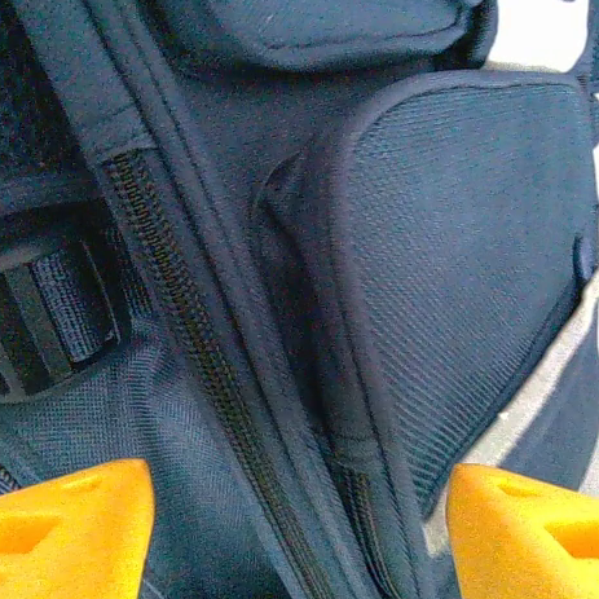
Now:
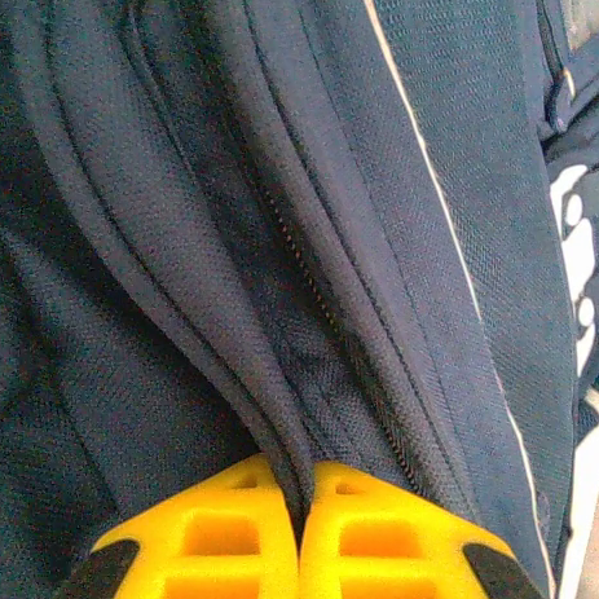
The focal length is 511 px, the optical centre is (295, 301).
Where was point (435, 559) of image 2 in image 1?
on the gripper
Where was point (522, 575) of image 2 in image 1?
on the gripper
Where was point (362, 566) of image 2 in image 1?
on the gripper
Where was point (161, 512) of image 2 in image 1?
on the gripper
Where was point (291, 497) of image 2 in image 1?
on the gripper
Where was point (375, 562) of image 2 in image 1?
on the gripper
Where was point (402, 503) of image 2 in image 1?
on the gripper
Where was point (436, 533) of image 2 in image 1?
on the gripper
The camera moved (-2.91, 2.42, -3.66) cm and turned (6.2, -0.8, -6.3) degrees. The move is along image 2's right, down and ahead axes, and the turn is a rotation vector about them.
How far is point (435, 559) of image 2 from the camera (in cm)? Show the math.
Same point in image 1: it moves with the camera, so can't triangulate
Depth by eye ≈ 6.1 cm
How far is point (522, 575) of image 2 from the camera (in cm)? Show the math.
Same point in image 1: it moves with the camera, so can't triangulate
Depth by eye ≈ 5.8 cm
